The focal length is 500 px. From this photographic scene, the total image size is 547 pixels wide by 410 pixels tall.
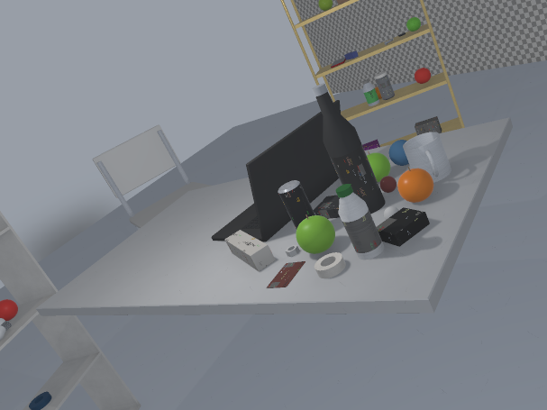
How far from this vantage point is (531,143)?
2.573 meters

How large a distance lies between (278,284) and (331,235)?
14.6cm

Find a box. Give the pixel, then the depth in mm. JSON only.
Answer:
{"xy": [402, 226], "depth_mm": 936}

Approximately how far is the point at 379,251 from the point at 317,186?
439mm

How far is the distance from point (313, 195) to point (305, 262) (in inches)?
13.07

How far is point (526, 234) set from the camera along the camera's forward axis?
1.892 metres

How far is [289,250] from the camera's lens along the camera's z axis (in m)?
1.104

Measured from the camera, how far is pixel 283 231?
1.258 meters

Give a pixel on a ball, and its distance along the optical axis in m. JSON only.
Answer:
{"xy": [398, 153], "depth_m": 1.249}

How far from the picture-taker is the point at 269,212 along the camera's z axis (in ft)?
4.013

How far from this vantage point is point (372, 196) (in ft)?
3.627

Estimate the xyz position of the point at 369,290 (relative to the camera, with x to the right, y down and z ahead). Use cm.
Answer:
(16.3, 14.6, 85.1)

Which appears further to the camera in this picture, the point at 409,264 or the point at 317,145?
the point at 317,145

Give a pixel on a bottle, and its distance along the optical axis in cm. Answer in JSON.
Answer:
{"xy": [348, 152], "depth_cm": 106.8}

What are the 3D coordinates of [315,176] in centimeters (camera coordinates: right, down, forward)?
(11.2, -7.6, 132.9)

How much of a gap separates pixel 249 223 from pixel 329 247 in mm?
383

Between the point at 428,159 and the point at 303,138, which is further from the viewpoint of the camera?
the point at 303,138

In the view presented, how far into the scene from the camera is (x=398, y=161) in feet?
4.133

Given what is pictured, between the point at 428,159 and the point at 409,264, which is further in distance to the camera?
the point at 428,159

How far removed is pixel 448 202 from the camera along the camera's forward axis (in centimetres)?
100.1

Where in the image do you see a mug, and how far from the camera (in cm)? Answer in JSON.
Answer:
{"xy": [428, 155], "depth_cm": 106.5}
